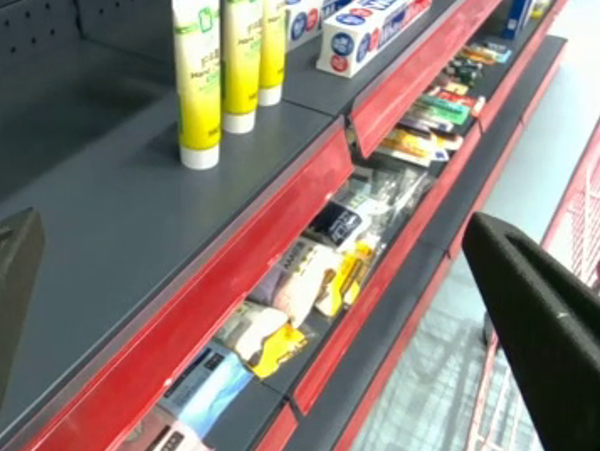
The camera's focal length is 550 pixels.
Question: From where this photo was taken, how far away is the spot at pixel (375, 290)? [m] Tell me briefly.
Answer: The depth of the spot at pixel (375, 290) is 0.955 metres.

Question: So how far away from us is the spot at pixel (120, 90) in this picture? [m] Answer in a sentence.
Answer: The camera is separated from the spot at pixel (120, 90) by 0.490 metres.

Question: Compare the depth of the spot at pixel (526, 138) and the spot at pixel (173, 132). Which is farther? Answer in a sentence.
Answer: Between the spot at pixel (173, 132) and the spot at pixel (526, 138), the one that lies farther from the camera is the spot at pixel (526, 138).

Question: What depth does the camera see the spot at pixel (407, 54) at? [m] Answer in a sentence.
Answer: Relative to the camera, the spot at pixel (407, 54) sits at a depth of 0.575 metres.

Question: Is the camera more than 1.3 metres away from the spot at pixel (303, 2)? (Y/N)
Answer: N.

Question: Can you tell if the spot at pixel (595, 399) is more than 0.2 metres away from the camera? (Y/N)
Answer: N.

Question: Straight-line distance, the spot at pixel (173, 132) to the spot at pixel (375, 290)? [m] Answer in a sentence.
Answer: In the real scene, the spot at pixel (173, 132) and the spot at pixel (375, 290) are separated by 0.595 metres, point to point.

